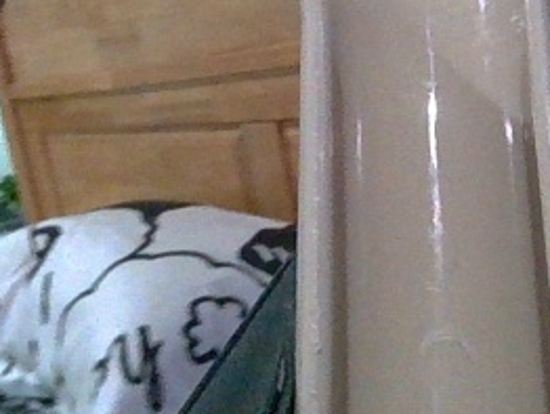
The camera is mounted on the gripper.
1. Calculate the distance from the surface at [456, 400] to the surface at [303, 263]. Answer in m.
0.020 m
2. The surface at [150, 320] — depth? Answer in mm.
720 mm
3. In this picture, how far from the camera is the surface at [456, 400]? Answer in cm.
8.4 cm
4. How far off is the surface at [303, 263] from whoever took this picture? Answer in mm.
85 mm
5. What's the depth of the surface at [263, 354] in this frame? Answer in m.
0.083 m
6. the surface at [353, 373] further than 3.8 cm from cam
yes
